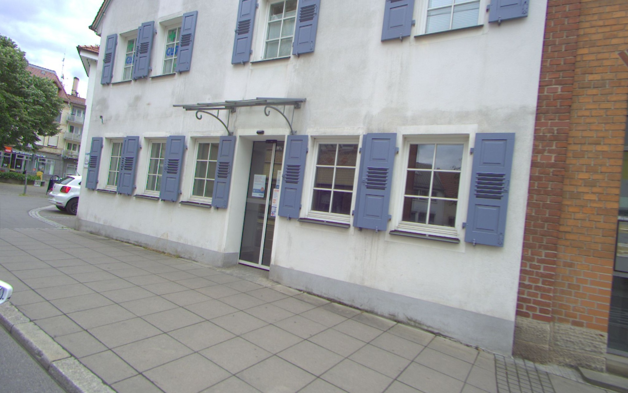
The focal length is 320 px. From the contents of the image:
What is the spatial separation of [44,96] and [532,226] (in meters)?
46.2

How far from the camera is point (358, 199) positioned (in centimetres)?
477

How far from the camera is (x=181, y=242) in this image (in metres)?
6.71

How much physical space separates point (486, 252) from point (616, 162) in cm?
167

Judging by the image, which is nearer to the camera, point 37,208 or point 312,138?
point 312,138

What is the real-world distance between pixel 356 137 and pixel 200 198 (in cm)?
361

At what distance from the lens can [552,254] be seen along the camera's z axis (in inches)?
148

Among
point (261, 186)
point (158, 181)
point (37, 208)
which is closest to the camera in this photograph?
point (261, 186)

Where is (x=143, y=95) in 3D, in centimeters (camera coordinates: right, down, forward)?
(-413, -253, 775)

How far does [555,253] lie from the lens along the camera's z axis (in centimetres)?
375

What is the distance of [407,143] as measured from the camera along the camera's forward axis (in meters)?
4.72

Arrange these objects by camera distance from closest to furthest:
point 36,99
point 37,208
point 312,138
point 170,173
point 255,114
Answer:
1. point 312,138
2. point 255,114
3. point 170,173
4. point 37,208
5. point 36,99

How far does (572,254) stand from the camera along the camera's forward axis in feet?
12.4

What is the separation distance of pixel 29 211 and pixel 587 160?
15.6 meters

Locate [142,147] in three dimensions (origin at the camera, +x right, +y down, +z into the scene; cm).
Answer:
(-408, -132, 762)

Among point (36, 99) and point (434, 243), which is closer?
point (434, 243)

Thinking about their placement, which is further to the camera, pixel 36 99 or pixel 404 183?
pixel 36 99

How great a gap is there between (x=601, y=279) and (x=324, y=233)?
134 inches

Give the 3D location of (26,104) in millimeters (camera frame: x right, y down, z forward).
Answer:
(-27988, -9413, 31327)

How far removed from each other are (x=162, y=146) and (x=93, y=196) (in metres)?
2.71

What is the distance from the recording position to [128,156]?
768 cm

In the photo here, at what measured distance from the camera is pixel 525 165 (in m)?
3.86

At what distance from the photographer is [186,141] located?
22.5 feet
